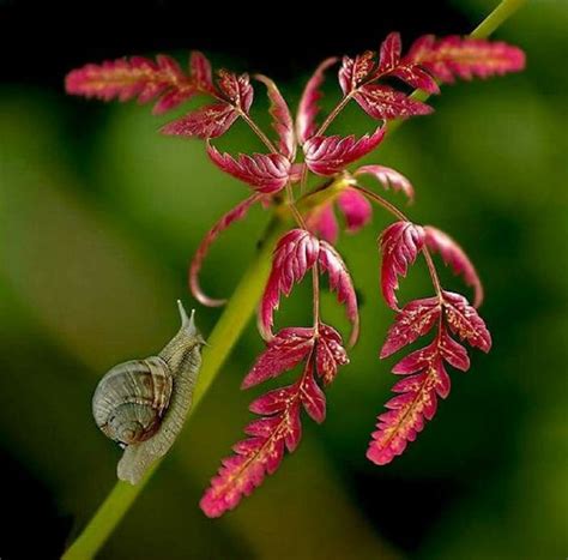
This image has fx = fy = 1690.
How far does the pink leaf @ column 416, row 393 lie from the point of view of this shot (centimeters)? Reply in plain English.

The camera is 38.3 cm from the pink leaf @ column 416, row 393.

